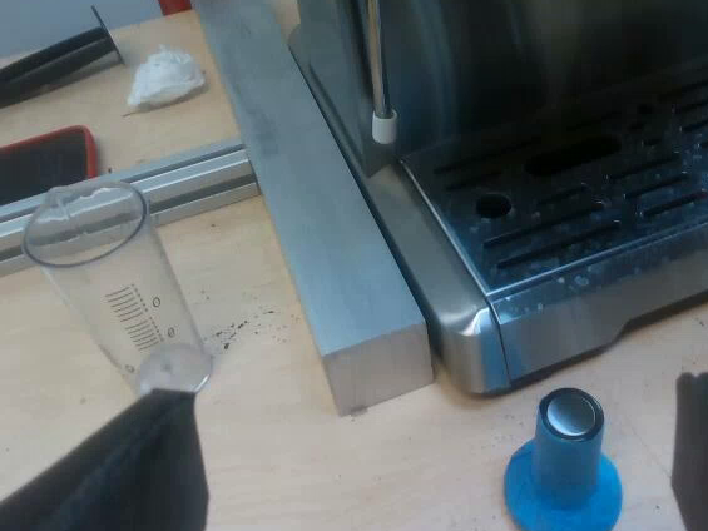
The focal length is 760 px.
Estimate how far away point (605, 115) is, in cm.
43.3
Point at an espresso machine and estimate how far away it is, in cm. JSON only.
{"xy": [602, 94], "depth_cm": 44.6}
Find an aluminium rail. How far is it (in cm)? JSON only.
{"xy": [174, 182], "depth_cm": 47.6}
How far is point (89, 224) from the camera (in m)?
0.346
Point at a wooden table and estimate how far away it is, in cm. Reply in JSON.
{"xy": [276, 470], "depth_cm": 36.3}
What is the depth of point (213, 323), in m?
0.431
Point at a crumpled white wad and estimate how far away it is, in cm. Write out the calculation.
Position in the image: (166, 75)
Edge pixels: (131, 89), (197, 62)
Size in pixels = sqrt((197 - 131)**2 + (89 - 62)**2) = 71 px
Actual size ~ 5.3 cm
Depth = focal length * actual size / size in pixels = 760 * 5.3 / 71 = 56.7 cm
